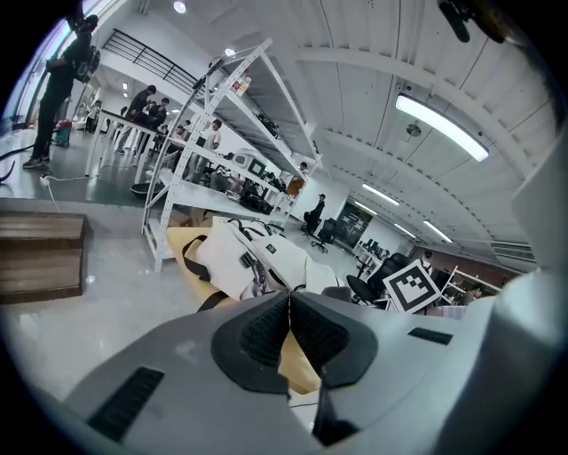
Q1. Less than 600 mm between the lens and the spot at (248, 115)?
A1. no

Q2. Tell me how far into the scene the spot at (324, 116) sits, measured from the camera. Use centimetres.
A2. About 234.5 cm.

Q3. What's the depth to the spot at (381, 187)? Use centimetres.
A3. 384.5 cm, roughly.

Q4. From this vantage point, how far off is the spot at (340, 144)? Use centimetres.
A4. 301.4 cm or so.

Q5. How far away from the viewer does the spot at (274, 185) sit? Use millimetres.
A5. Roughly 1789 mm.

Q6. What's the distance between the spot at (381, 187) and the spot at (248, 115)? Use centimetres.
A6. approx 458.7 cm

